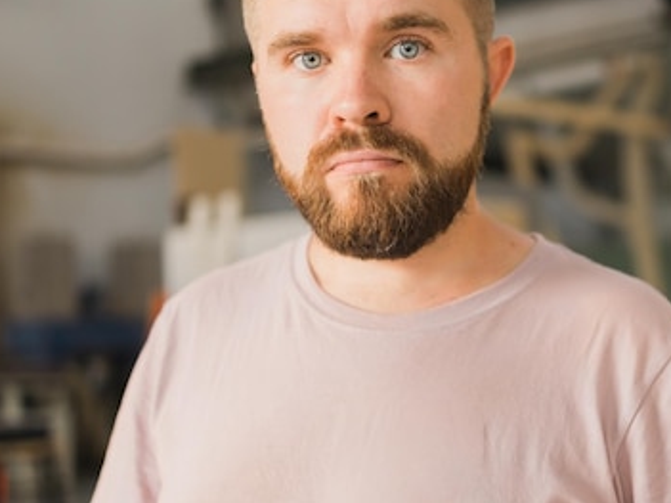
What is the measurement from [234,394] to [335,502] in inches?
7.7

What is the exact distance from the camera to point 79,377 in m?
10.6

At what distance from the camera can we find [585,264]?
1.18 m

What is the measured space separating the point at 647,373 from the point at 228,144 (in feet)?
31.0

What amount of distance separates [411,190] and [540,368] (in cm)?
23

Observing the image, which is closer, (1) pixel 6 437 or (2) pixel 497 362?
(2) pixel 497 362

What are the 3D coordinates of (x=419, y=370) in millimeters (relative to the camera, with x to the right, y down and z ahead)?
(88, 124, 1123)

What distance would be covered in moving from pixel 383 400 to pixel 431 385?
5cm

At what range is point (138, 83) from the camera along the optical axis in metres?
12.3

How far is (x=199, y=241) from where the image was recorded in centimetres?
533

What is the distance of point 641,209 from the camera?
8713 mm

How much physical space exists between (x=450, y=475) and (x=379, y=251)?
243mm

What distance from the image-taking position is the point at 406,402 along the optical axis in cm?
111

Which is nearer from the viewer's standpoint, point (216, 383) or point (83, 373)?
point (216, 383)

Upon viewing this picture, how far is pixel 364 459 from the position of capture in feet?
3.58

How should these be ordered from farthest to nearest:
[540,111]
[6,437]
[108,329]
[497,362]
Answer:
[108,329] > [540,111] > [6,437] > [497,362]

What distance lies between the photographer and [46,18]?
1179 centimetres

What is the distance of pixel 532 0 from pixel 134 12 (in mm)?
5173

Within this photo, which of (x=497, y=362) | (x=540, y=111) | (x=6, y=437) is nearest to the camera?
(x=497, y=362)

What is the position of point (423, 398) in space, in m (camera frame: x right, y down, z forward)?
(0.09, 0.15, 1.10)

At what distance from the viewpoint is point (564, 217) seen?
9.27 metres

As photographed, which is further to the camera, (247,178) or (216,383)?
(247,178)

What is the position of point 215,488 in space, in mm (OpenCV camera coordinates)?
(-129, 255, 1159)
